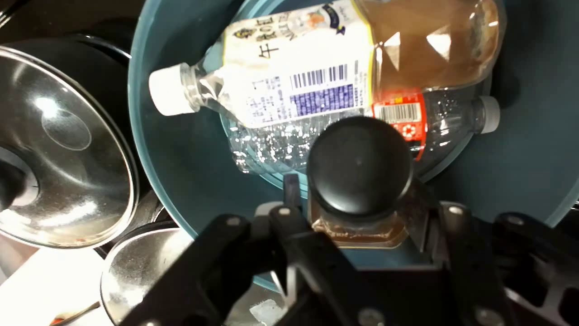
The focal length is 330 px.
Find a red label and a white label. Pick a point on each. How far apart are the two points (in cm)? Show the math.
Red label: at (401, 110), depth ≈ 23.1 cm
White label: at (298, 52), depth ≈ 19.1 cm
Offset across the image ≈ 7.7 cm
Depth offset = 23.1 − 19.1 = 4.0 cm
Distance = √(offset across the image² + depth offset²) = √(7.7² + 4.0²) = 8.7 cm
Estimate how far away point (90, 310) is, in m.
0.462
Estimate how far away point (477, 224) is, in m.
0.122
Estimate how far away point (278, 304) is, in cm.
35.4
